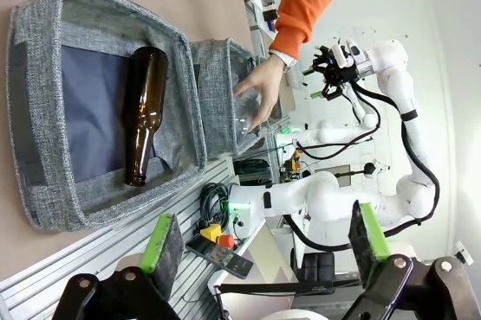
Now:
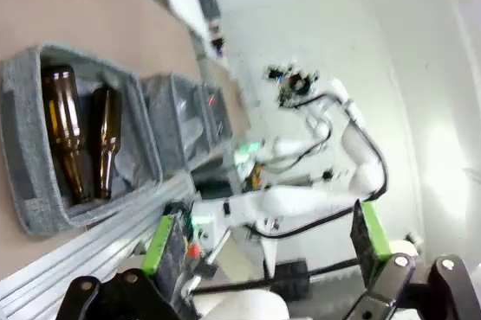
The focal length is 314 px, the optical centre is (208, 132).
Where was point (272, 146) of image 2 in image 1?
[316, 132]
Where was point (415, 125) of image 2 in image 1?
[460, 127]
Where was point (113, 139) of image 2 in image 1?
[153, 112]
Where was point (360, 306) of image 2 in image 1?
on the gripper
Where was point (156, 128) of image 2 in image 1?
[205, 102]
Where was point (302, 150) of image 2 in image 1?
[347, 139]
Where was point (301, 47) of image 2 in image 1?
[353, 31]
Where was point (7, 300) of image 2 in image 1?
[11, 291]
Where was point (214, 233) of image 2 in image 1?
[250, 221]
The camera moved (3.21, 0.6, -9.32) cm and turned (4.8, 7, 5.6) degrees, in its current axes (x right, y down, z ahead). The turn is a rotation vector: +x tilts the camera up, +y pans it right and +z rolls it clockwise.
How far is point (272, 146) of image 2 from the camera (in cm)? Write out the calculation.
Same point in image 1: (316, 132)
Lens distortion: small
Corrected for the turn = (316, 132) rotated by (-4.8, -7, -5.6) degrees = (276, 150)
Shift in x = 276 - 272 = 4 px, too small to triangulate
Depth ~ 236.6 cm
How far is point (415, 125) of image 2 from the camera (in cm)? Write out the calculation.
Same point in image 1: (460, 127)
Lens distortion: too large to triangulate
Depth ~ 302.2 cm
